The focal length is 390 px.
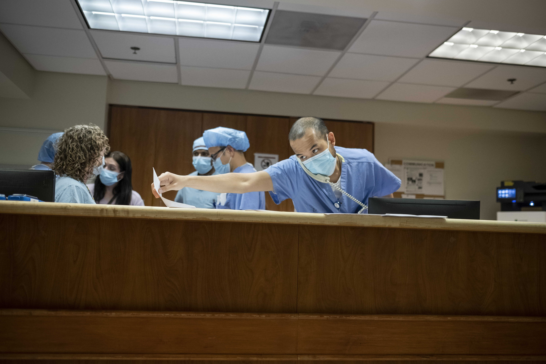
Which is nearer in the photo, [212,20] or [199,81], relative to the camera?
[212,20]

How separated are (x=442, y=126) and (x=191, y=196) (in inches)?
138

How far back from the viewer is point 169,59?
12.8 ft

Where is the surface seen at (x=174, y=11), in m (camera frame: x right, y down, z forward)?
(-0.79, -1.36, 3.12)

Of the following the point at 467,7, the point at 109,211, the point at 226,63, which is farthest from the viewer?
the point at 226,63

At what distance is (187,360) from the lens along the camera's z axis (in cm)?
129

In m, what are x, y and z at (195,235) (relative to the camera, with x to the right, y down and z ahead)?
(-0.27, 0.19, 1.36)

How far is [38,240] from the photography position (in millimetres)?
1297

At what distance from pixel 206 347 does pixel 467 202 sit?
3.65 ft

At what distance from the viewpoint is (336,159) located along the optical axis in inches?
81.4

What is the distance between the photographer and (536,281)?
1.54 m

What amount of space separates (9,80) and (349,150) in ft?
11.1

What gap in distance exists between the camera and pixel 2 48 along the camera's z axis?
3.48 m

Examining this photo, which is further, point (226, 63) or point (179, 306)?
point (226, 63)

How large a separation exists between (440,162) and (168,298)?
5066 mm

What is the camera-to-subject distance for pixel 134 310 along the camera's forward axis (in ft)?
4.29

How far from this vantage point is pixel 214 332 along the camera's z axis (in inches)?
50.8

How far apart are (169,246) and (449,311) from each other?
3.48ft

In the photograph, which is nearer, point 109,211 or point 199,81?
point 109,211

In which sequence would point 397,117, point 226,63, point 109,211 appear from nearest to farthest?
point 109,211 < point 226,63 < point 397,117

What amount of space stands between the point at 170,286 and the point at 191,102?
11.8 feet

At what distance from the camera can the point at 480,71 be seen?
3.98 meters

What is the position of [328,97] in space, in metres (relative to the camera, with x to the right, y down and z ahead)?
(0.69, -1.06, 4.87)
